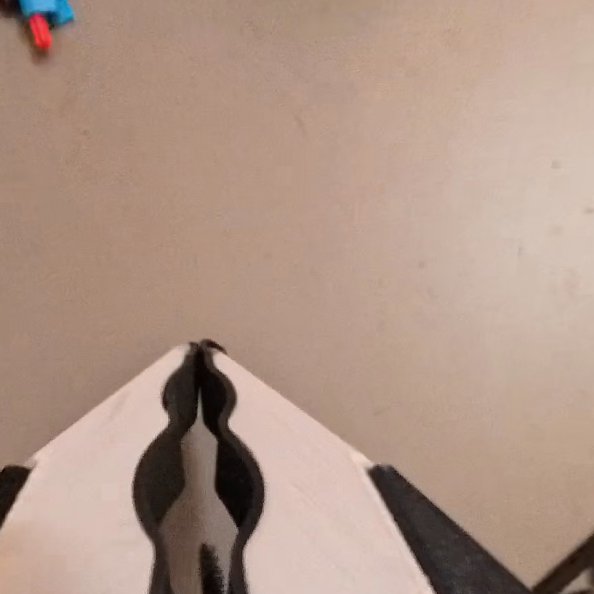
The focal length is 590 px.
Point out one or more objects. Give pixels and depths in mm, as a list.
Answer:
- worktop [340, 169]: 186 mm

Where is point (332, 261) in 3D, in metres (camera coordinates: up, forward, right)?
(0.008, 0.180, 0.009)

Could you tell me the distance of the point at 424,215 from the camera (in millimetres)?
185

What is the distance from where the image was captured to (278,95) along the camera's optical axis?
189mm

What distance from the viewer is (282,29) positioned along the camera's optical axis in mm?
194

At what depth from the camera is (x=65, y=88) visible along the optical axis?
0.609ft

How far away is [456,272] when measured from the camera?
0.597 feet

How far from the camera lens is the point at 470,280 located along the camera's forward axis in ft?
0.60

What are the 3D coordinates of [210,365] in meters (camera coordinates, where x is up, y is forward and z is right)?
(-0.015, 0.121, -0.019)

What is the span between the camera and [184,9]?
0.19 m

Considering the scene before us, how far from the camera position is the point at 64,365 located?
16.8 centimetres
